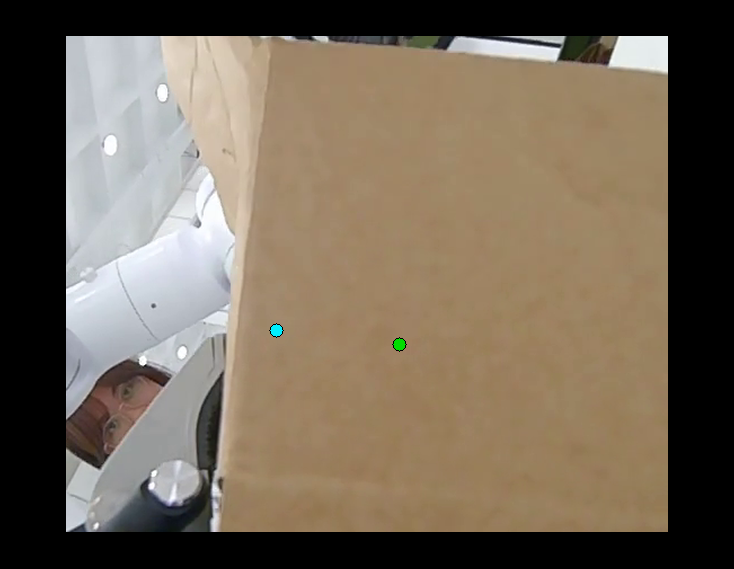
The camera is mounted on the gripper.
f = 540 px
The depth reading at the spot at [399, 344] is 6 centimeters.
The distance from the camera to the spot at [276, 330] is 6 centimeters.
